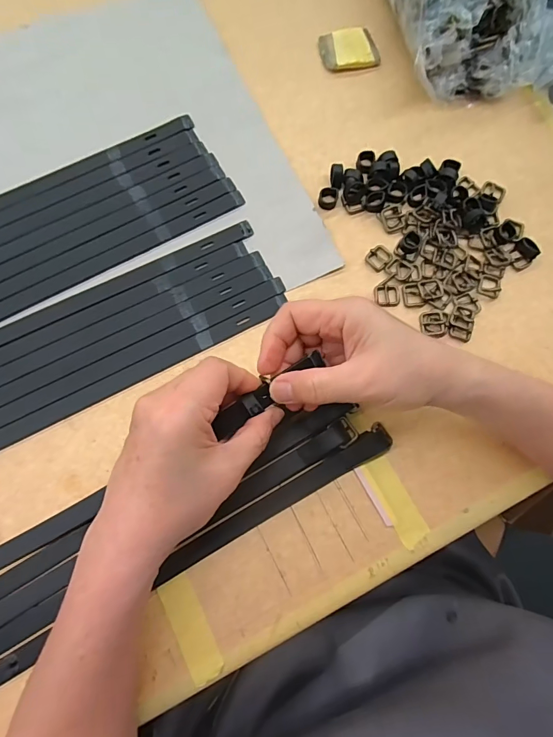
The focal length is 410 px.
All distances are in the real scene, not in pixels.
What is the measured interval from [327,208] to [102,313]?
22.7cm

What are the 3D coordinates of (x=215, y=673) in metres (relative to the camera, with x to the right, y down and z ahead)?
(-0.043, 0.214, 0.285)

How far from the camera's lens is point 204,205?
1.240ft

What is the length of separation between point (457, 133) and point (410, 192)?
0.098 m

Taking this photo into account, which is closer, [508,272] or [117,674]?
[117,674]

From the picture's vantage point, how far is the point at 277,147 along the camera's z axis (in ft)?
1.301

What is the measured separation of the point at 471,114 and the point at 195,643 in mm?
547

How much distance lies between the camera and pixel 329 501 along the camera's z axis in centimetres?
31.9

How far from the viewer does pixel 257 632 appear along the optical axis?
293 millimetres

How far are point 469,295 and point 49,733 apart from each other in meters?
0.420

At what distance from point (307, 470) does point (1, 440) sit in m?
0.245

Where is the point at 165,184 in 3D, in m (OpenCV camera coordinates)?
(-0.104, -0.173, 0.381)

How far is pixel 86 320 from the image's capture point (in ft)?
1.146

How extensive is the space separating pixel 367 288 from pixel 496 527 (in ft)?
2.577

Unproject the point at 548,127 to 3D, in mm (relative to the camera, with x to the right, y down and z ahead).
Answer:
(282, -249, 421)

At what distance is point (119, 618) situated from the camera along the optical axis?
22.6cm

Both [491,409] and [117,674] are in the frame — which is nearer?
[117,674]

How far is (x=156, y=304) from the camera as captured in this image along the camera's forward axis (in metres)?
0.353

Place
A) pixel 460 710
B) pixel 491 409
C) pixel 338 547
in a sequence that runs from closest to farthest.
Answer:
pixel 460 710 < pixel 491 409 < pixel 338 547

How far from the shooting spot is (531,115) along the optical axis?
426 millimetres

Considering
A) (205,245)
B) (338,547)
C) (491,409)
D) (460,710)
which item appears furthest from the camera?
(205,245)

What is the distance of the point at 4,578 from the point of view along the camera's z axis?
29.6cm

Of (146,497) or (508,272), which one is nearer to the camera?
(146,497)
